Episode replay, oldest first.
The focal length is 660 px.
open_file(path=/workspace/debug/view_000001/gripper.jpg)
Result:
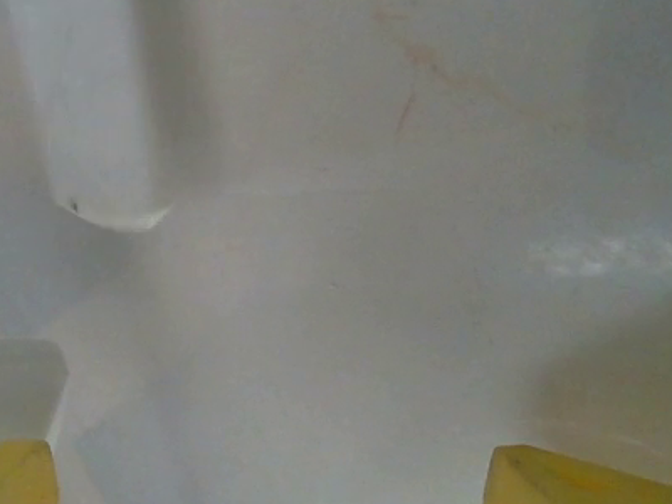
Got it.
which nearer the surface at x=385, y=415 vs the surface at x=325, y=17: surface at x=325, y=17
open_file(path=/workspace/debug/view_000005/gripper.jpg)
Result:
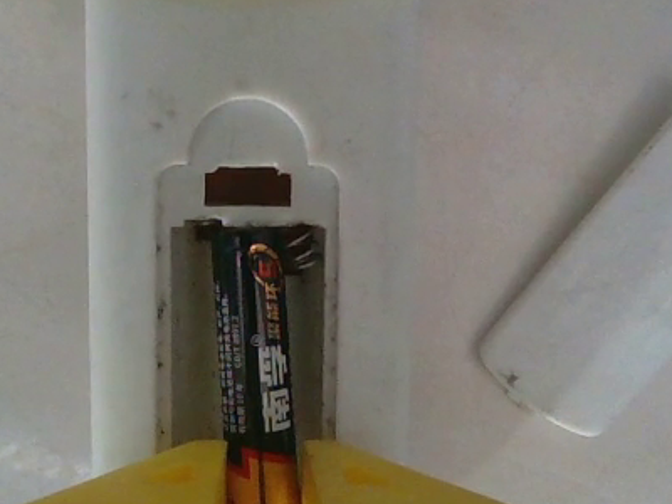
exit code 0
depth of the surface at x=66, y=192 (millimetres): 107
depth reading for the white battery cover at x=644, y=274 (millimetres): 114
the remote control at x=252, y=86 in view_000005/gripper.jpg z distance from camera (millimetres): 89
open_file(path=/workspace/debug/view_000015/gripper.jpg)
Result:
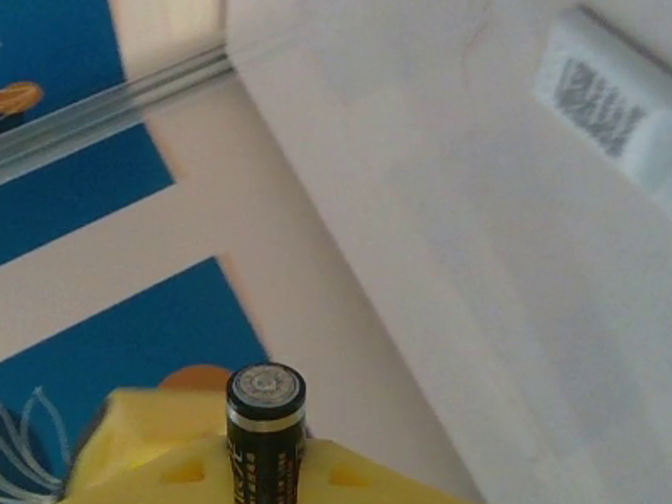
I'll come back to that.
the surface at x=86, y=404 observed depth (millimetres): 745
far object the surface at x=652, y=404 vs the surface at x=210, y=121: surface at x=210, y=121
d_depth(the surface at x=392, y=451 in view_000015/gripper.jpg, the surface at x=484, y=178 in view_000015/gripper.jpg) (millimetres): 345
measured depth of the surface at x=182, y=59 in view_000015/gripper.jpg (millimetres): 845
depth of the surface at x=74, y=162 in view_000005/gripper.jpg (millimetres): 106
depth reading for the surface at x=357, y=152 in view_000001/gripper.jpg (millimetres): 90
